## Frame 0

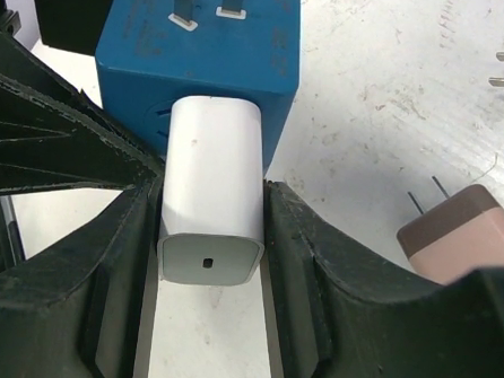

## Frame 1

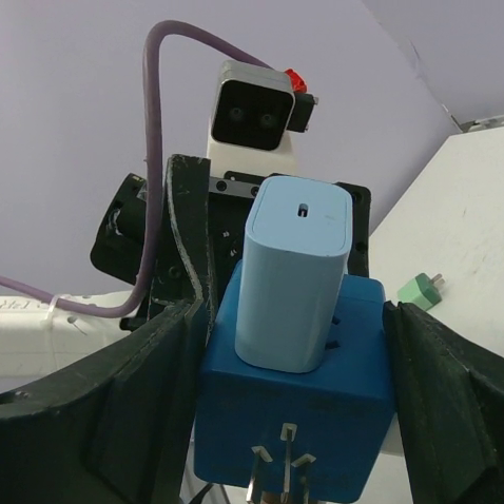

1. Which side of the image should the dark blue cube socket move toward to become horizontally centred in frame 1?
left
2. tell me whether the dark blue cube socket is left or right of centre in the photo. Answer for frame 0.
left
